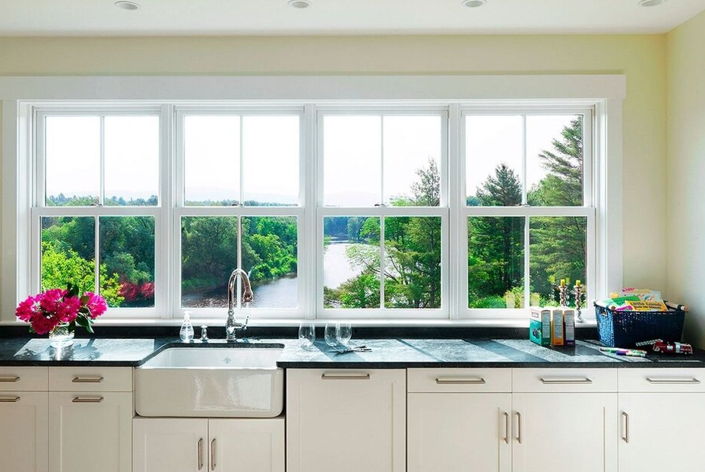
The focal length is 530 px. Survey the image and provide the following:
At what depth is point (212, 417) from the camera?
2363 millimetres

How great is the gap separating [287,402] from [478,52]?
207 cm

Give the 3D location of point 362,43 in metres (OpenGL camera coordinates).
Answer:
(0.06, 1.05, -2.90)

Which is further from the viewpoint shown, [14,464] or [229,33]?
[229,33]

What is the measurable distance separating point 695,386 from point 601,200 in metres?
1.06

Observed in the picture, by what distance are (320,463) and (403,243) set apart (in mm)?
1246

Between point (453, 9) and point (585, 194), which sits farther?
point (585, 194)

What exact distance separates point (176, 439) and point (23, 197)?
165 cm

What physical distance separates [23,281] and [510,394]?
265 centimetres

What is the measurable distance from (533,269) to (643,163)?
0.81 m

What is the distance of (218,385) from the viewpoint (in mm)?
2364

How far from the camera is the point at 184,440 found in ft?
7.73

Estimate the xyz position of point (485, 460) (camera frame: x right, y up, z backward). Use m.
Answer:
(0.59, -0.99, -2.36)

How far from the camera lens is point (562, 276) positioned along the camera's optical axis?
301cm

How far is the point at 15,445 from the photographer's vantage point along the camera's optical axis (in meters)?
2.37

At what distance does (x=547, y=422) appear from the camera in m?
2.37

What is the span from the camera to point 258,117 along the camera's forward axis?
3.00 meters

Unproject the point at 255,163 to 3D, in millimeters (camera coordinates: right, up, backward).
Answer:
(-552, 415, -3017)

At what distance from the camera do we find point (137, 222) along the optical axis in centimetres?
302

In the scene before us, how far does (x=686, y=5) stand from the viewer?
2.52 m

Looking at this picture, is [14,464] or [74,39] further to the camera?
[74,39]
